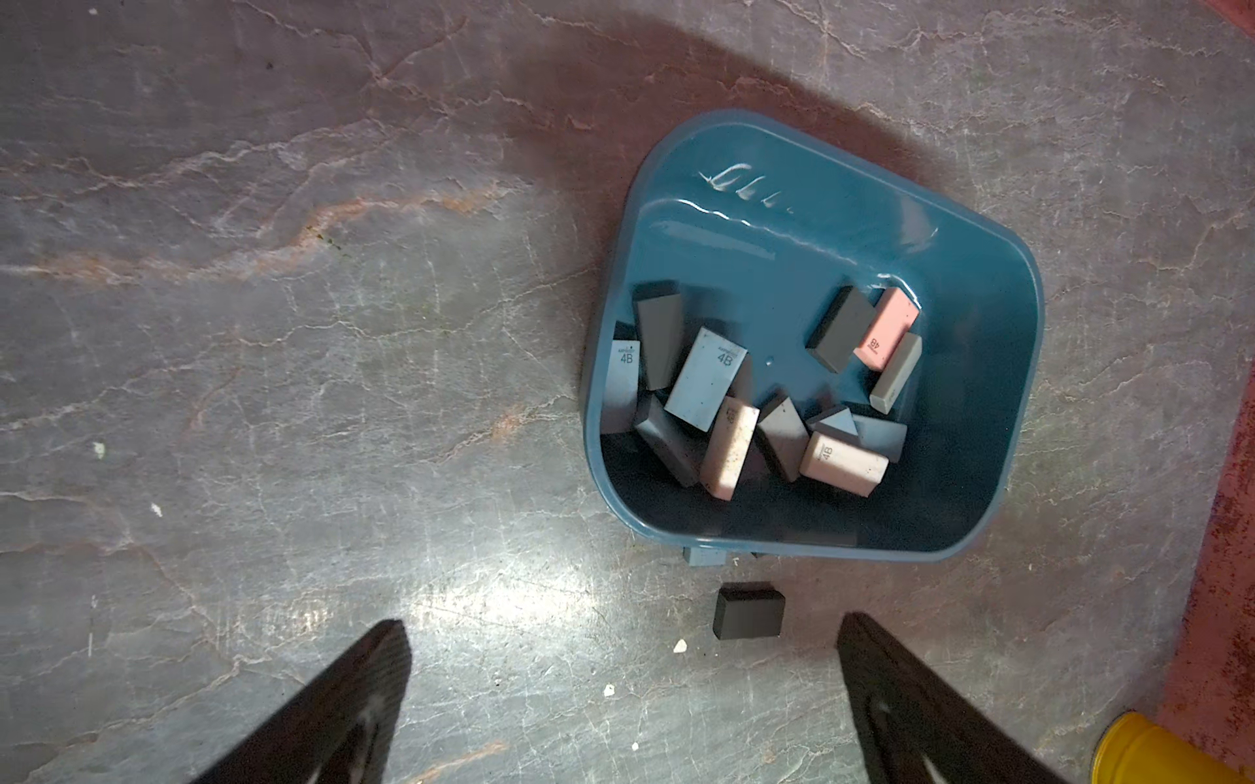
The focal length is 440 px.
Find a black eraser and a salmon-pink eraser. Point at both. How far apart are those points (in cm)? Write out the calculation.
Black eraser: at (747, 611), depth ≈ 27.2 cm
Salmon-pink eraser: at (895, 308), depth ≈ 27.4 cm
Difference in the image plane ≈ 19.9 cm
Depth difference = 27.4 − 27.2 = 0.2 cm
Total distance = √(difference in the image plane² + depth difference²) = √(19.9² + 0.2²) = 19.9 cm
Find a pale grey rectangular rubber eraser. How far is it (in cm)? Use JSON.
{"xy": [891, 382], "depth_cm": 27.0}
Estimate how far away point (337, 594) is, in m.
0.207
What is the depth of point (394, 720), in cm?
9.0
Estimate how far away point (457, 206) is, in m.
0.201
